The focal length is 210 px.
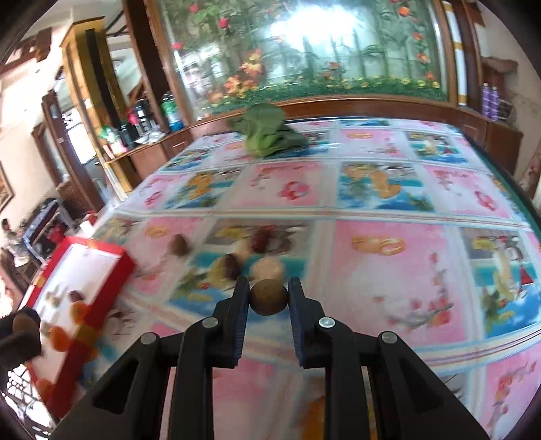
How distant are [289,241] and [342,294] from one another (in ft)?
0.25

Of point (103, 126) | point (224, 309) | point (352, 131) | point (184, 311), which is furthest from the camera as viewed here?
point (103, 126)

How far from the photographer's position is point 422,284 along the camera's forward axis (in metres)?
0.13

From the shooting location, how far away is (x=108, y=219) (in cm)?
34.6

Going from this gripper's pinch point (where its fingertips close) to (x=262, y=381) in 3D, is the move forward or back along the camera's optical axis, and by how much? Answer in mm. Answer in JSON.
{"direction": "back", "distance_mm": 18}

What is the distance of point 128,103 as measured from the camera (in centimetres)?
149.2

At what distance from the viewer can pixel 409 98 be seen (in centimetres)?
78.4

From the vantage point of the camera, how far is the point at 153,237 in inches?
10.60

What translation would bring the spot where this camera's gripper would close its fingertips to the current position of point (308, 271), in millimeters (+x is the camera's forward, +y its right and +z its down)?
(42, 33, -1)

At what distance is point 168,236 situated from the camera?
260 millimetres

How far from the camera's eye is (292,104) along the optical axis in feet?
3.30

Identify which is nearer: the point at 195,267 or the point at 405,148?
the point at 195,267

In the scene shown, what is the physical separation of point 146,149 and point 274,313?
5.339ft

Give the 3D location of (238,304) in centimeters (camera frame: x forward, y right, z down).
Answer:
(9.0, -1.4, 3.4)

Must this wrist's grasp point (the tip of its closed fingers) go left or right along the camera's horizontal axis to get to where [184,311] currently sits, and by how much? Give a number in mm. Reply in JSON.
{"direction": "left", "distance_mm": 76}

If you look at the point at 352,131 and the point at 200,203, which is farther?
the point at 352,131

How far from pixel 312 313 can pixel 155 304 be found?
0.17 m

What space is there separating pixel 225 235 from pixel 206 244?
24 mm

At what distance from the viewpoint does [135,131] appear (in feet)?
4.34

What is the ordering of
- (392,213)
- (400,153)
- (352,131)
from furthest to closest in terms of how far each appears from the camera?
(352,131), (400,153), (392,213)

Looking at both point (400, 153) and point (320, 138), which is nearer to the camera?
point (400, 153)

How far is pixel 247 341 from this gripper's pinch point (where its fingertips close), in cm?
4.9

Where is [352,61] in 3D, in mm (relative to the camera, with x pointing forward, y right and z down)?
(823, 475, -945)

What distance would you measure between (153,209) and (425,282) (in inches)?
15.84

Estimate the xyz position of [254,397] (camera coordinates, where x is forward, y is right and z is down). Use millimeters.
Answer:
(103, -9, 110)

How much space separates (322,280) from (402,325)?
75 millimetres

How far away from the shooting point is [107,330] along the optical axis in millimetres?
160
